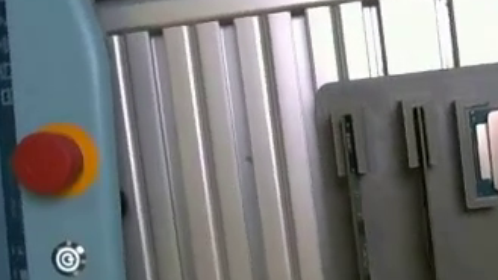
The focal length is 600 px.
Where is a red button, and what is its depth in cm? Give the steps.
Position in the image: (47, 159)
Edge pixels: (12, 163), (82, 163)
Size in the image = 82 - 12 = 70 px
True size ~ 3.1 cm
Depth = focal length * true size / size in the image = 600 * 3.1 / 70 = 26.6 cm
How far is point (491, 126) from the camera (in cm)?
30.7
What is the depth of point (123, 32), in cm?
33.9
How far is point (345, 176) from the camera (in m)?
0.333
